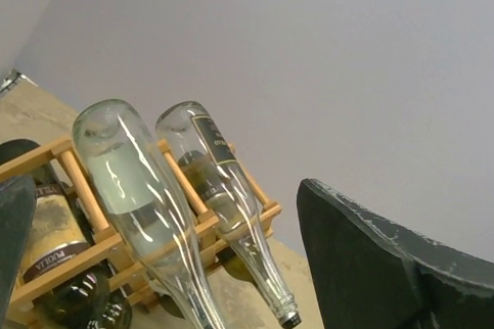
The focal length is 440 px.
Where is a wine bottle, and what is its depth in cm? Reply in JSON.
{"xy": [69, 309], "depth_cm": 40.5}
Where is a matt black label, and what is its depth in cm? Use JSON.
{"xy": [205, 125], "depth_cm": 60.9}
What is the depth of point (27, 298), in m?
0.374
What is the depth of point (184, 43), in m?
0.885
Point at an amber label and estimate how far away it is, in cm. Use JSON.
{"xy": [56, 240], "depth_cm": 42.1}
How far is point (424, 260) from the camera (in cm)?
7.9
